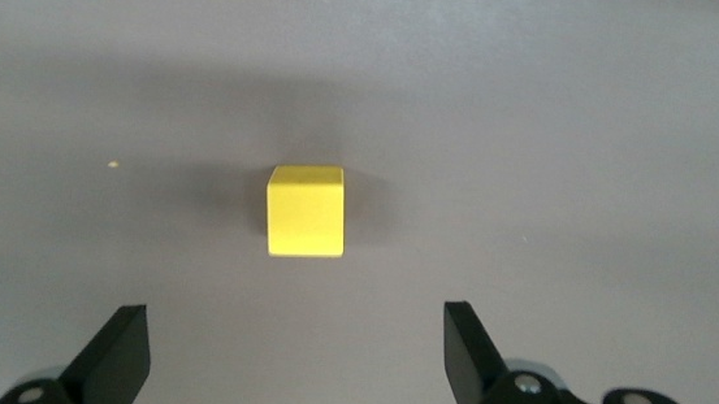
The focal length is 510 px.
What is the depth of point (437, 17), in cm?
34.4
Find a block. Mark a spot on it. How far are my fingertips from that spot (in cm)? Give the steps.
Where the fingertips would meet: at (296, 312), depth ≈ 16.4 cm
Block: at (304, 211), depth ≈ 31.3 cm
Ahead = object depth - fingertip depth = 31.3 - 16.4 = 14.9 cm
Right of the fingertips ≈ -0.5 cm
Down from the fingertips ≈ -0.9 cm
Straight-line distance = √(ahead² + right² + down²) = √(14.9² + (-0.5)² + (-0.9)²) = 14.9 cm
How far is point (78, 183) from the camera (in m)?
0.374
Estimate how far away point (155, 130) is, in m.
0.365
